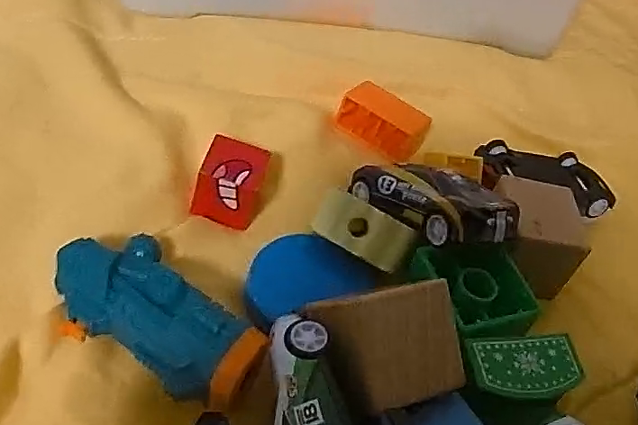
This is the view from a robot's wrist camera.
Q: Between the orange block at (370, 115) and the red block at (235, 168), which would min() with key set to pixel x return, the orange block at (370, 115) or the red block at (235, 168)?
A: the red block
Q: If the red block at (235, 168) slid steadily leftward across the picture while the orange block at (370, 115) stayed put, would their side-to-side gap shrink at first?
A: no
